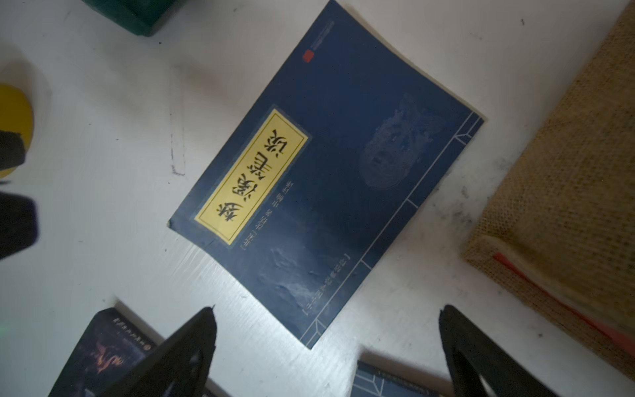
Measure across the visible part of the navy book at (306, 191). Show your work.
Real span: about 19.4 cm
Endpoints: (238, 281), (407, 60)
Span in the image = sqrt((407 - 238)^2 + (281 - 60)^2) = 278 px
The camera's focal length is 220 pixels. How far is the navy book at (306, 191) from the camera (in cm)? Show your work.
Distance from the camera = focal length * real span / span in the image = 220 * 19.4 / 278 = 15.4 cm
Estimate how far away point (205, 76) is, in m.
0.19
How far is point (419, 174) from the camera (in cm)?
14.9
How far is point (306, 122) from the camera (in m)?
0.17
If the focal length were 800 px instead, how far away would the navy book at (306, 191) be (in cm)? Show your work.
Distance from the camera = focal length * real span / span in the image = 800 * 19.4 / 278 = 55.8 cm
